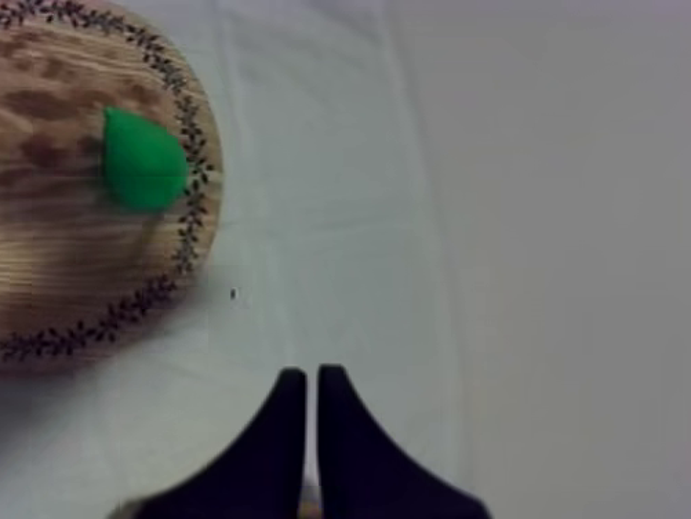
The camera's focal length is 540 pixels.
i need the depth for the surface at column 287, row 193
Answer in a sentence.
The depth is 473 millimetres.
Which one's further back, the surface at column 337, row 340 or the pear at column 144, row 160? Tell me briefly.
Probably the surface at column 337, row 340.
Camera-to-surface at column 243, row 95 range? Tell me briefly.
Roughly 453 millimetres from the viewpoint.
From where this photo was taken, how far away is the surface at column 72, row 87? Tell me briefly.
About 369 millimetres.
